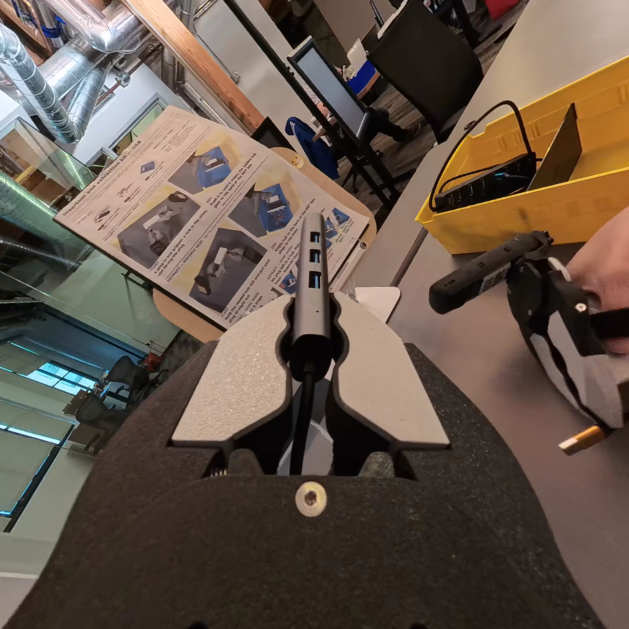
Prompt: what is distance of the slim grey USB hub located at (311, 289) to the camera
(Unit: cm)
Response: about 11.2 centimeters

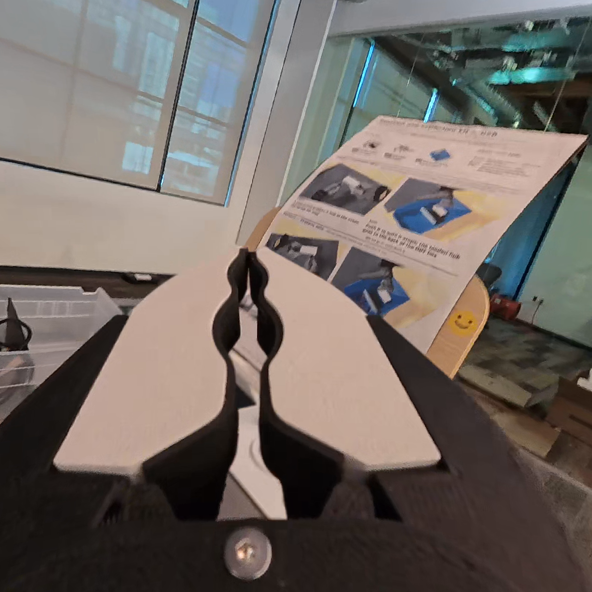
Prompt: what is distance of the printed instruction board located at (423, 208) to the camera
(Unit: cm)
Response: about 47.8 centimeters

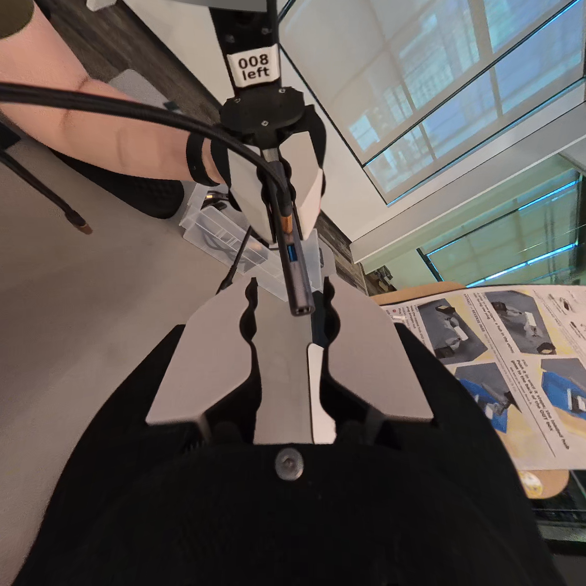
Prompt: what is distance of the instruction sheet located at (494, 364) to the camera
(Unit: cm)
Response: about 39.2 centimeters

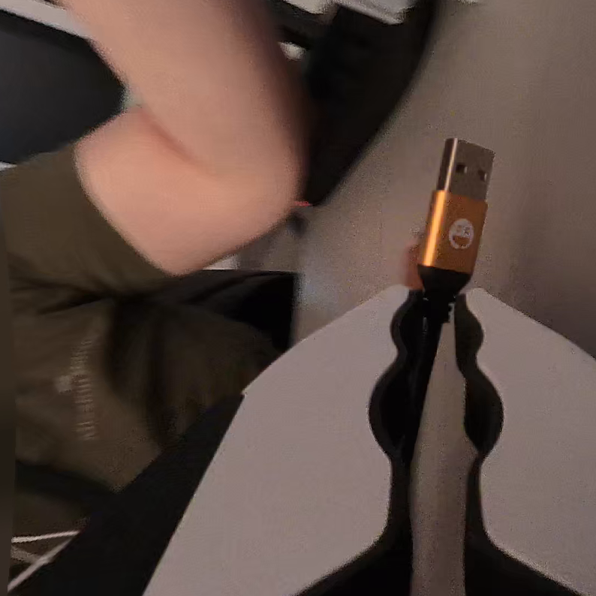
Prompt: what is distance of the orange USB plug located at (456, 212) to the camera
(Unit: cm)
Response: about 13.6 centimeters

